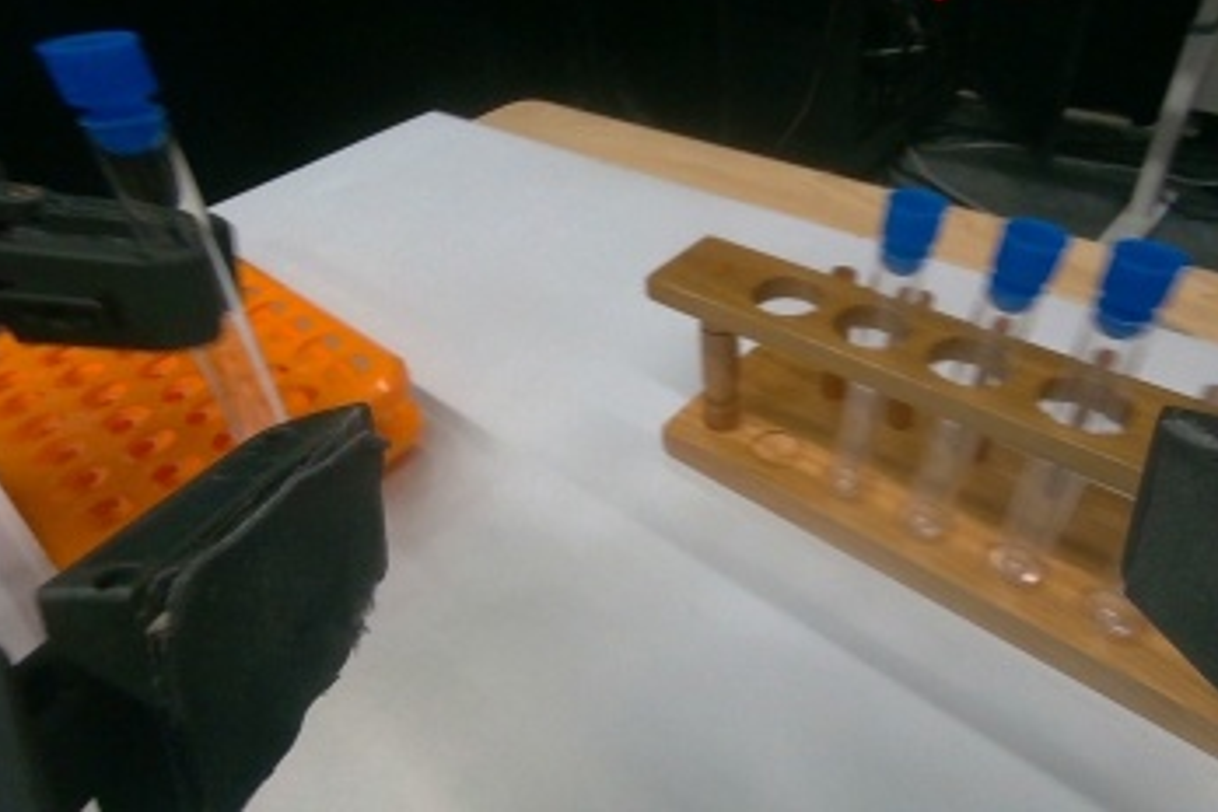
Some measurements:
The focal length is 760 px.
narrower than 3 cm, the blue cap at x=1146, y=260? (yes/no) Answer: Yes.
Which of the two, the blue cap at x=1146, y=260 or the end test tube at x=96, y=61, is further from the camera? Answer: blue cap
Estimate the true distance between the blue-capped tube at x=1034, y=243 and the blue cap at x=1146, y=260. [centimeters] Digits only. Answer: 2.4
